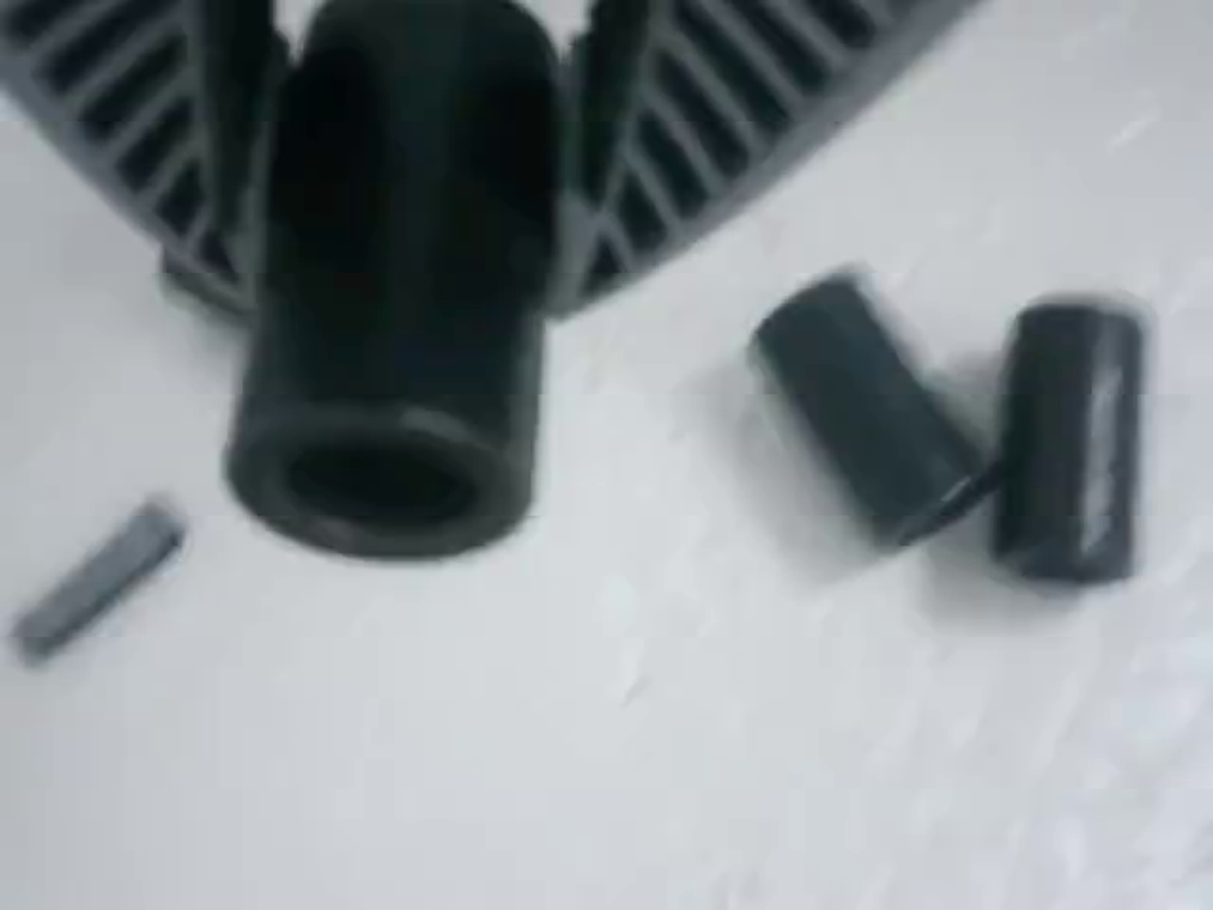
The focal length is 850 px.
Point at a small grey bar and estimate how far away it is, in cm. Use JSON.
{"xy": [97, 579], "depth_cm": 21.9}
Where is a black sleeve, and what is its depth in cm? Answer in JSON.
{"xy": [389, 408], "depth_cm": 6.2}
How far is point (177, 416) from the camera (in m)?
0.22
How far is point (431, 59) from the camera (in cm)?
7.3
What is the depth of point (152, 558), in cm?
21.9
